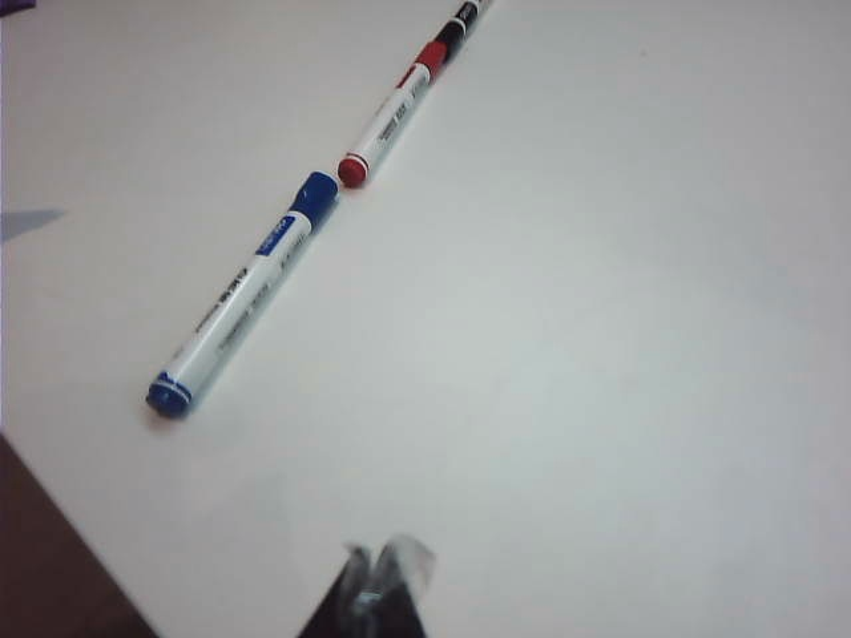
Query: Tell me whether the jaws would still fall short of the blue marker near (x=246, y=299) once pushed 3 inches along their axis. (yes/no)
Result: yes
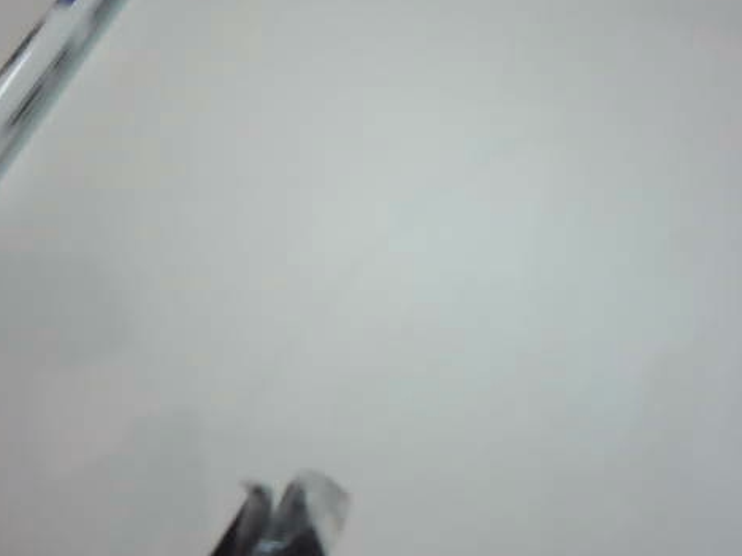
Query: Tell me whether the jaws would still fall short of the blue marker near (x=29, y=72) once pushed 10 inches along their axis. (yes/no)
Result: no
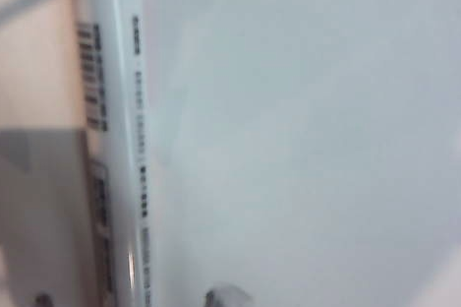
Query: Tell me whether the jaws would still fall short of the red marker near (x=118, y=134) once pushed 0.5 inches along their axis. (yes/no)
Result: yes
